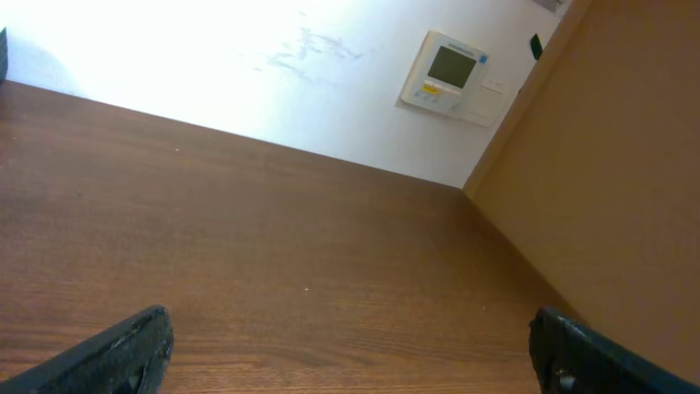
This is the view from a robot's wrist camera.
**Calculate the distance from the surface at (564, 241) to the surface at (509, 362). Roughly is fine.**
27 cm

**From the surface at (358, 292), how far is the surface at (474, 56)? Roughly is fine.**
48 cm

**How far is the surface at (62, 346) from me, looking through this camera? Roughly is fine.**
23 cm

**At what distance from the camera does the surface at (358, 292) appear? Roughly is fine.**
38 cm

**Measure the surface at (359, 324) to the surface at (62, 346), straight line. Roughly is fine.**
23 cm

